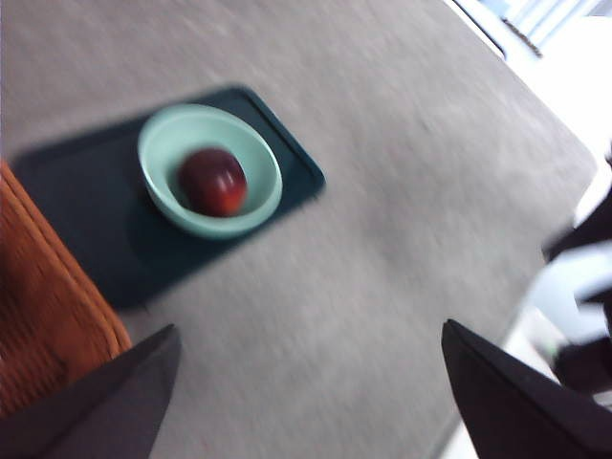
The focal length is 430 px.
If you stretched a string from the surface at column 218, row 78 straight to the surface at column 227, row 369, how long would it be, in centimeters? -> roughly 33.6 cm
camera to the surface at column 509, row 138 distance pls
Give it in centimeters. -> roughly 73.6 cm
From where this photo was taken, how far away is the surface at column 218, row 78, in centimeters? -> roughly 51.4 cm
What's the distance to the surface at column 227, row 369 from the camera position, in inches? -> roughly 14.0 in
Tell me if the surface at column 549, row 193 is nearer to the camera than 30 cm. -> no
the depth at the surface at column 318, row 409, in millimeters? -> roughly 371 mm
